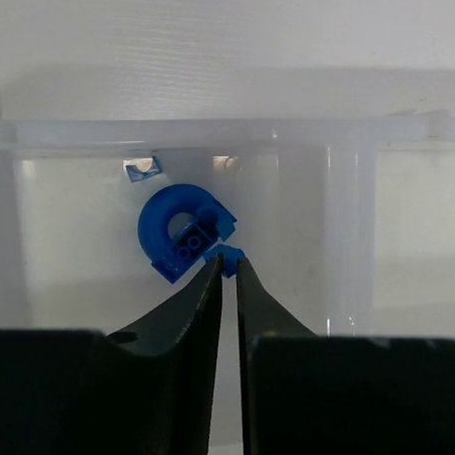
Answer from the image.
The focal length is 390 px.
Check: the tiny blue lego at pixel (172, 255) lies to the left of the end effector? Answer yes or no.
yes
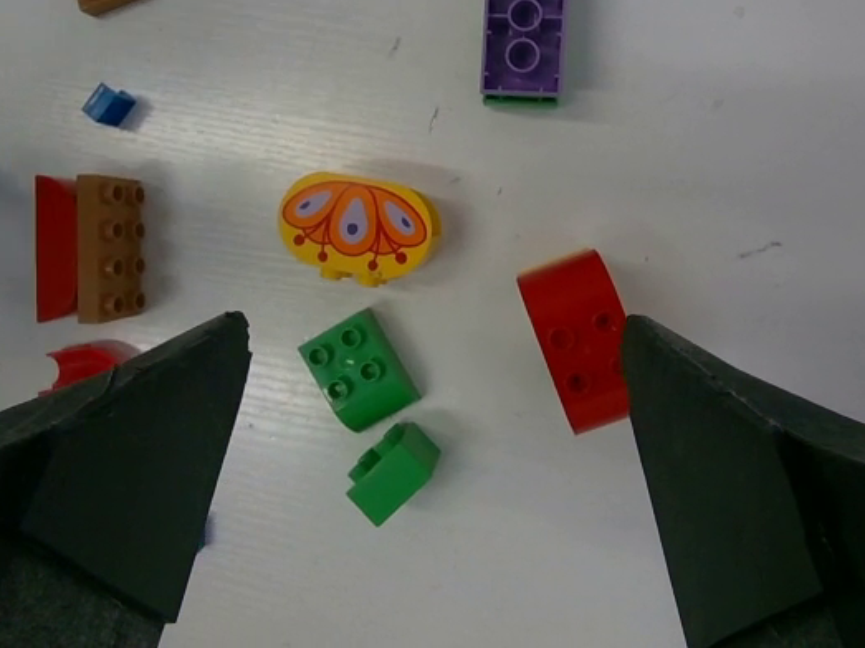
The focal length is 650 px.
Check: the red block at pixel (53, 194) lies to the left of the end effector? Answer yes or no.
yes
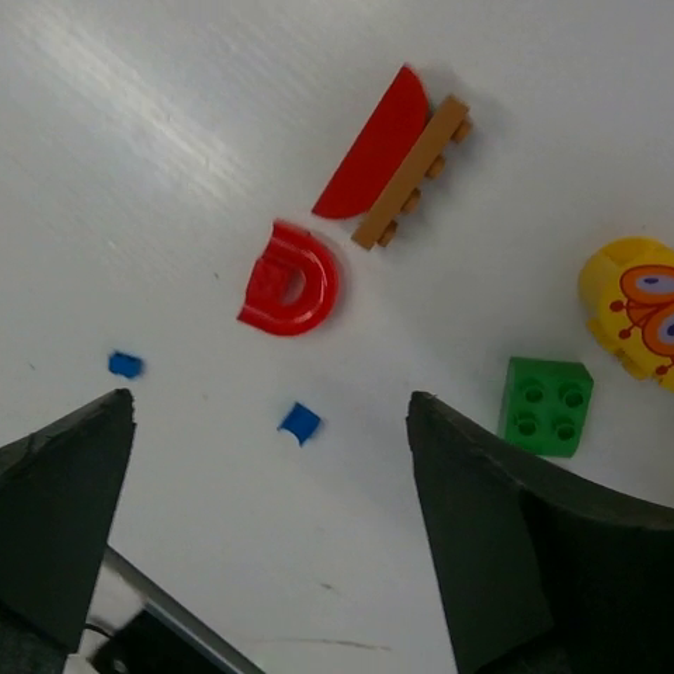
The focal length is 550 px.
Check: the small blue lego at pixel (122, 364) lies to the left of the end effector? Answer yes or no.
yes
